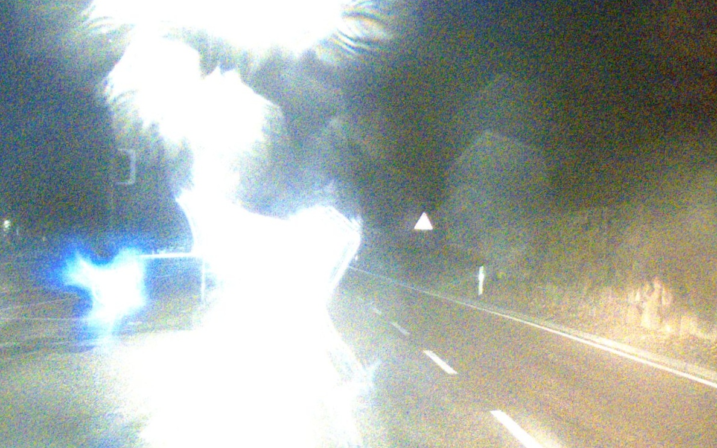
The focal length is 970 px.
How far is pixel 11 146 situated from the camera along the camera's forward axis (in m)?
18.4

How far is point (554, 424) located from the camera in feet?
29.1

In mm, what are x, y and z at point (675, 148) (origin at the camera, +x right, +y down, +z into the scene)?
(8929, -2040, 27388)

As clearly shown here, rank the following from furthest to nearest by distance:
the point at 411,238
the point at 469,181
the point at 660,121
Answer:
the point at 469,181, the point at 411,238, the point at 660,121

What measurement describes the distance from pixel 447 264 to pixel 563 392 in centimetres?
3423

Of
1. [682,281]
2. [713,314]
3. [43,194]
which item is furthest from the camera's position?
[43,194]

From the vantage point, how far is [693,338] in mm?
15289

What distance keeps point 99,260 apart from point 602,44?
910 inches

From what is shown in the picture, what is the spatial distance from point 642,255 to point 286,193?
11.3 metres

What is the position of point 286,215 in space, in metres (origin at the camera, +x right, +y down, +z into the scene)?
(-1.99, -0.21, 26.95)

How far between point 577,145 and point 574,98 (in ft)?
14.3

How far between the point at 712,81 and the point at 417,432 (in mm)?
19255

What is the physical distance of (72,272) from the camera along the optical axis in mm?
18615

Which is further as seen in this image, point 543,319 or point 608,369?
point 543,319

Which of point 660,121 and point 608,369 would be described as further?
point 660,121

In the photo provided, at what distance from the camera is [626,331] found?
57.4ft

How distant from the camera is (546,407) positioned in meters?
9.87

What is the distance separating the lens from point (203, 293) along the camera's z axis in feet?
87.4

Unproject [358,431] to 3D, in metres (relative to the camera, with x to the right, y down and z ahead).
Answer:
(0.01, 1.67, 8.21)

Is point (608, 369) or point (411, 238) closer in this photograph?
point (608, 369)

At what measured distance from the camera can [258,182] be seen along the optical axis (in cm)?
2692

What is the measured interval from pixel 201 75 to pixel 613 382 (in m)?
17.2

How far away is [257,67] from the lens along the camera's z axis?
26618mm
